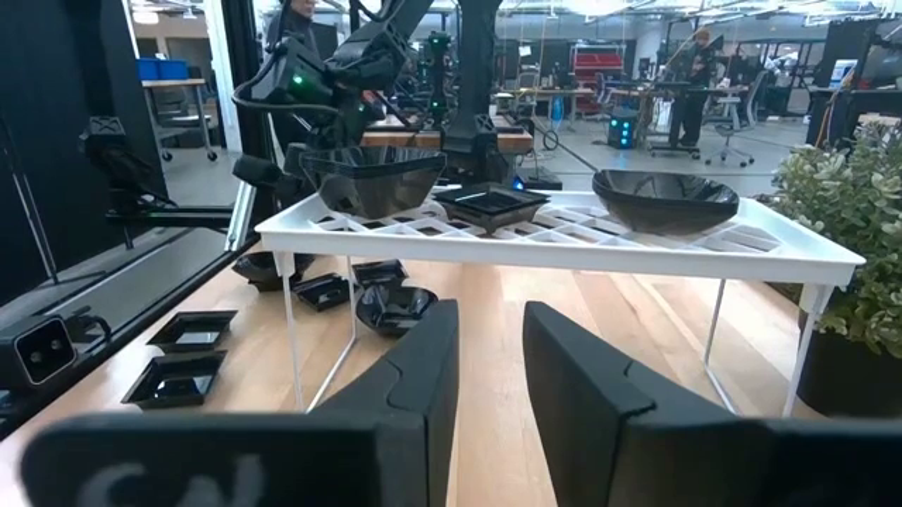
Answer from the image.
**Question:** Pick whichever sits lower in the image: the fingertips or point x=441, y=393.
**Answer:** Point x=441, y=393

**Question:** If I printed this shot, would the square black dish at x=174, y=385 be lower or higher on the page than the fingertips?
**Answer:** Lower

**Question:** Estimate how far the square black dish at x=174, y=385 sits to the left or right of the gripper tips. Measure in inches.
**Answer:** 9.3 in to the left

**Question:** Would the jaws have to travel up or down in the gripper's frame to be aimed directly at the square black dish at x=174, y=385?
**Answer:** Down

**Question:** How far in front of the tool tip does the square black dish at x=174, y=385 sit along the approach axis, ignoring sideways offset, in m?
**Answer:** Around 0.213 m

